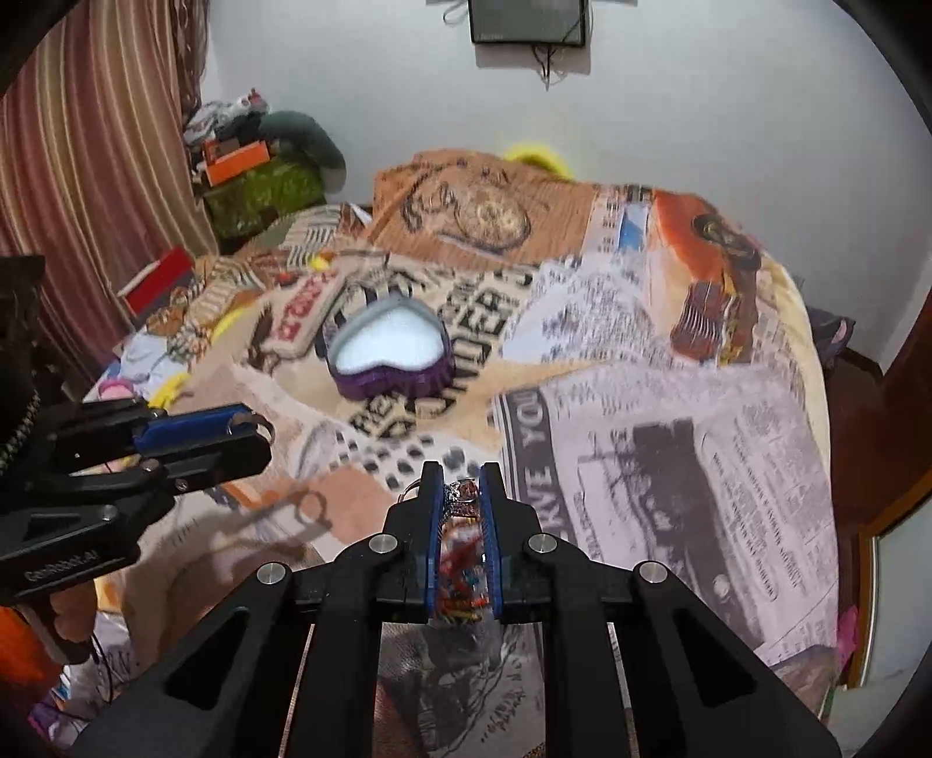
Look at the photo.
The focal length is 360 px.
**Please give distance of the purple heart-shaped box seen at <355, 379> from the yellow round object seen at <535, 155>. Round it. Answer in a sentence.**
The purple heart-shaped box seen at <355, 379> and the yellow round object seen at <535, 155> sit about 130 cm from each other.

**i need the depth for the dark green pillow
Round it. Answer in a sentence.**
The dark green pillow is at a depth of 115 cm.

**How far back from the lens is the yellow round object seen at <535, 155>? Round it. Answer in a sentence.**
The yellow round object seen at <535, 155> appears at a camera distance of 115 cm.

